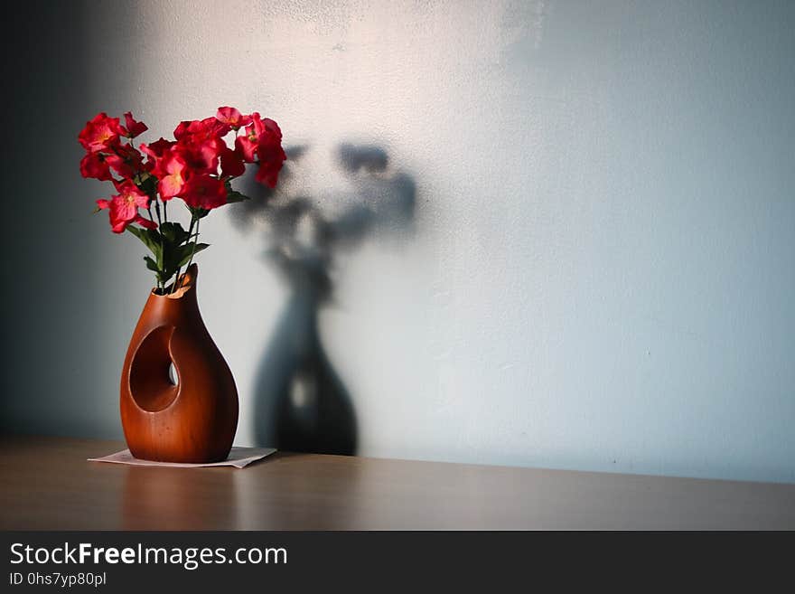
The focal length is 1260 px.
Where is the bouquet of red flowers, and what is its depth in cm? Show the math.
Position in the image: (177, 177)
Endpoints: (98, 208), (280, 137)
Size in the image = √((280 − 98)² + (208 − 137)²) = 195 px
Real size ≈ 19.6 cm
Distance = focal length × real size / size in the image = 1260 × 19.6 / 195 = 126.6 cm
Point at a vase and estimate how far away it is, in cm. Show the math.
Position in the image: (182, 396)
Endpoints: (180, 277), (183, 461)
Size in the image = √((183 − 180)² + (461 − 277)²) = 184 px
Real size ≈ 18.5 cm
Distance = focal length × real size / size in the image = 1260 × 18.5 / 184 = 126.7 cm
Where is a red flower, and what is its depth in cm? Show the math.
Position in the image: (263, 148)
Endpoints: (254, 112), (273, 187)
Size in the image = √((273 − 254)² + (187 − 112)²) = 77 px
Real size ≈ 7.9 cm
Distance = focal length × real size / size in the image = 1260 × 7.9 / 77 = 129.3 cm
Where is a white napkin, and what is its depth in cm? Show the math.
Position in the image: (231, 460)
Endpoints: (88, 460), (275, 449)
Size in the image = √((275 − 88)² + (460 − 449)²) = 187 px
Real size ≈ 19.3 cm
Distance = focal length × real size / size in the image = 1260 × 19.3 / 187 = 130.0 cm
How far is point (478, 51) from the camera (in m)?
1.31
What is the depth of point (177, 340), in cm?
125.7
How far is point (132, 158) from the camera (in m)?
1.27
